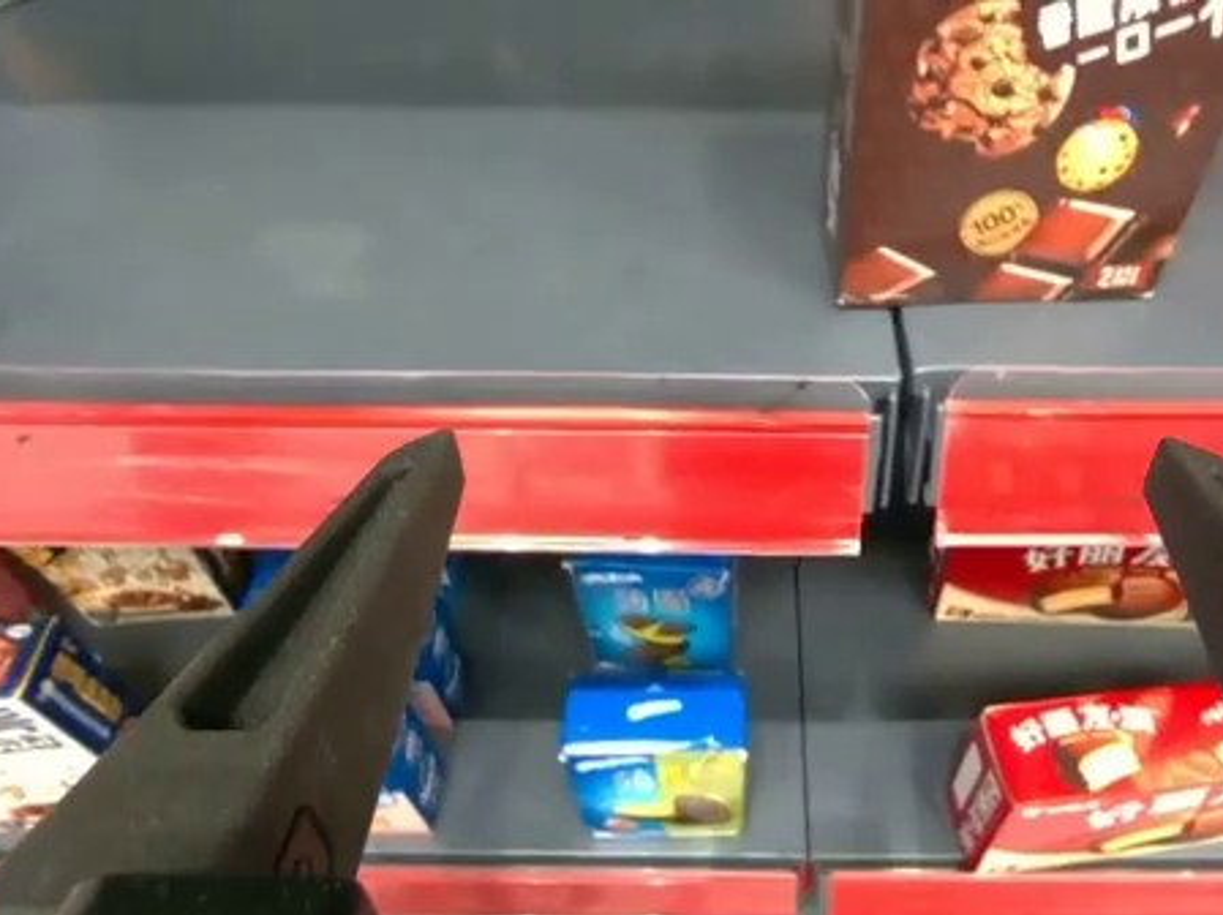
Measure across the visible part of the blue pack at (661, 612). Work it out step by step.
Real span ≈ 9.6 cm
Edges: (581, 612), (734, 612)
Apparent span = 734 − 581 = 153 px
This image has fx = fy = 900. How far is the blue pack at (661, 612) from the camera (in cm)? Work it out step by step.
Depth = focal length × real span ÷ apparent span = 900 × 9.6 ÷ 153 = 56.5 cm
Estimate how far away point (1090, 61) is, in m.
0.20
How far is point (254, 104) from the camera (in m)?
0.32
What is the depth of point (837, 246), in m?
0.24
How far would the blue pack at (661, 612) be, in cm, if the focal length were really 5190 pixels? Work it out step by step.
Depth = focal length × real span ÷ apparent span = 5190 × 9.6 ÷ 153 = 325.6 cm
